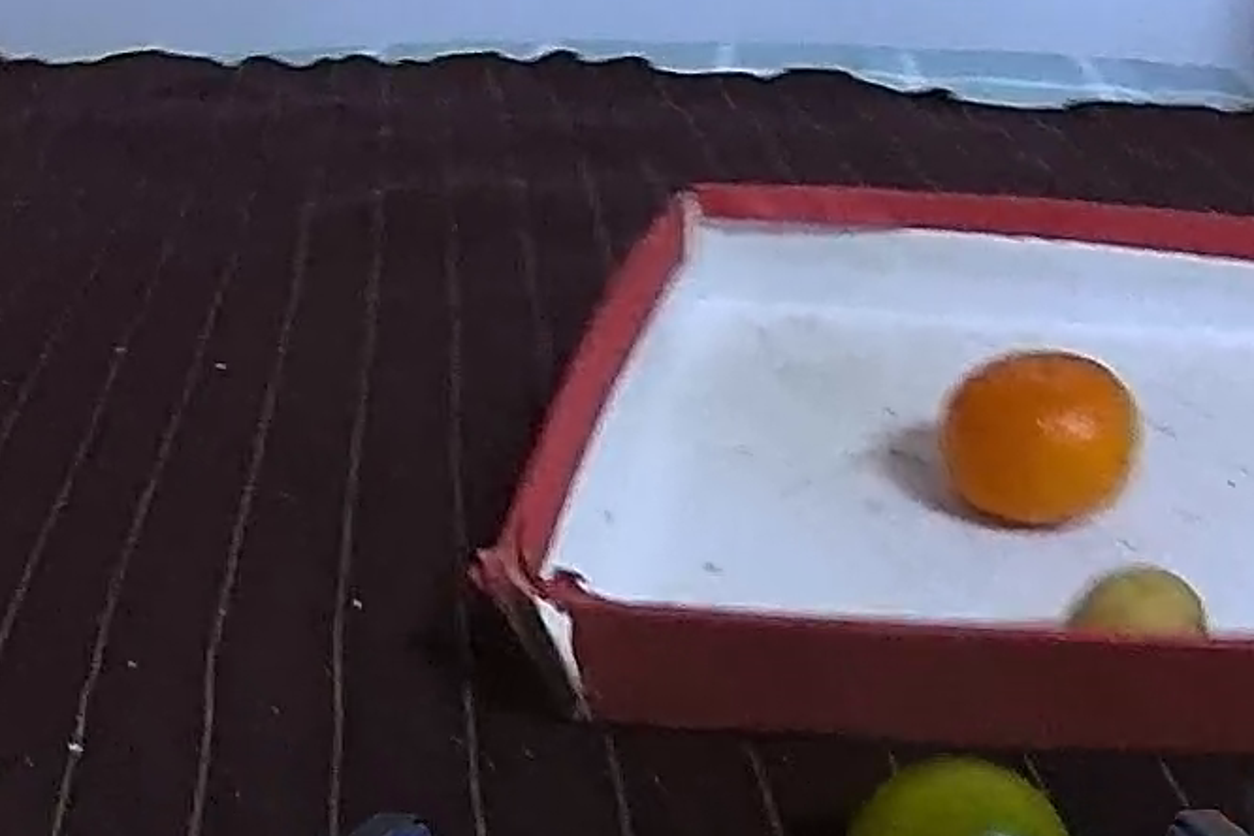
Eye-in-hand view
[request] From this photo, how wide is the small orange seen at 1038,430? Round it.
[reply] 4 cm, roughly.
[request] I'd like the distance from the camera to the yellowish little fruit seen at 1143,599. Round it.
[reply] I'd estimate 25 cm.
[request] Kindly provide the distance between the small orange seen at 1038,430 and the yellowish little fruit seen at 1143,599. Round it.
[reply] I get 6 cm.
